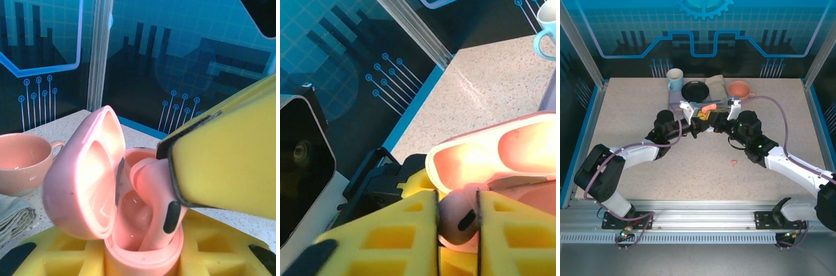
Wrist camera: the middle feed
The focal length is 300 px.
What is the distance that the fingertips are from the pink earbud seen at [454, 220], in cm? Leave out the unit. 0.9
